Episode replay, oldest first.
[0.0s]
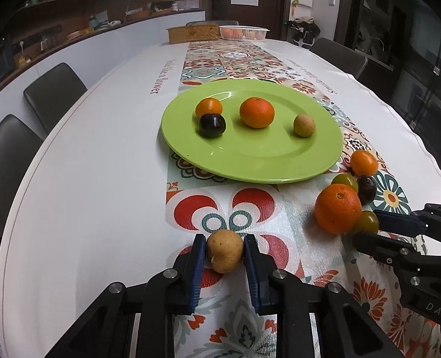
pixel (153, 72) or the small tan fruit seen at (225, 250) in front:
The small tan fruit seen at (225, 250).
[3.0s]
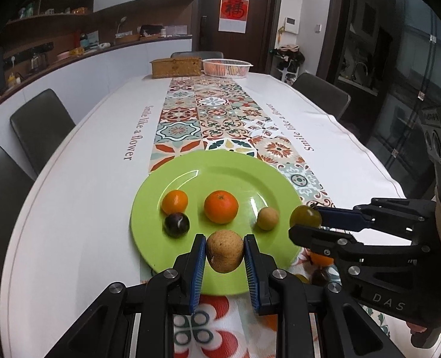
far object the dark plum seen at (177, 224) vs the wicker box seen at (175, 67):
The wicker box.
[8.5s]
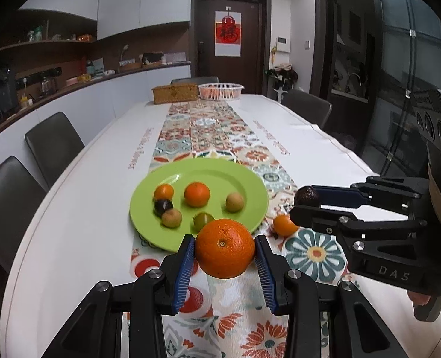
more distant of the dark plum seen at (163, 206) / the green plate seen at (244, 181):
The green plate.
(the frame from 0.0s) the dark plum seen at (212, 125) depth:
0.182 metres.
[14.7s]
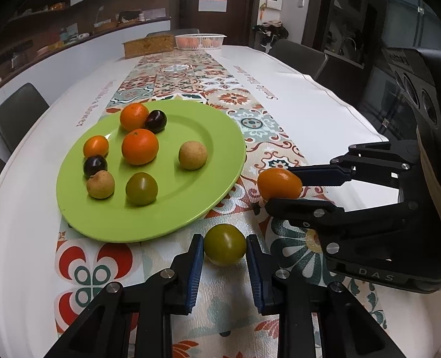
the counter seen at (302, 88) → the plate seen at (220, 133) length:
0.345 metres.
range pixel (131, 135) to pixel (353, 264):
0.202 metres.
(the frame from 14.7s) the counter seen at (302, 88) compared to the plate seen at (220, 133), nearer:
The plate.
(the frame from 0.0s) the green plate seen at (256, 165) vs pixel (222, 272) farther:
The green plate seen at (256, 165).
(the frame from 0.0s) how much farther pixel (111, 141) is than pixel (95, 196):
0.056 metres.
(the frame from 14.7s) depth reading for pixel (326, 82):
1.659 metres.
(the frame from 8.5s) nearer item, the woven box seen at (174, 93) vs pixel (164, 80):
The woven box seen at (174, 93).
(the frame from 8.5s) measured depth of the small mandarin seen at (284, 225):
0.224 metres.
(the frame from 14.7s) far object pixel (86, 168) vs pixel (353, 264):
Pixel (86, 168).
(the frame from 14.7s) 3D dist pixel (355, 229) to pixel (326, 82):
2.262 metres.
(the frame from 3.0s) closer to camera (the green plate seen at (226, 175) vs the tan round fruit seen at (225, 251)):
The tan round fruit.
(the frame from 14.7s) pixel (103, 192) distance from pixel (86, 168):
0.041 metres.
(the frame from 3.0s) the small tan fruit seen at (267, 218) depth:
0.201 metres.
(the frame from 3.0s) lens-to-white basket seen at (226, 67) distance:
0.770 metres.
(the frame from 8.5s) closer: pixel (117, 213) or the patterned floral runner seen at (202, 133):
Pixel (117, 213).
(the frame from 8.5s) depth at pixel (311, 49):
1.420 metres.
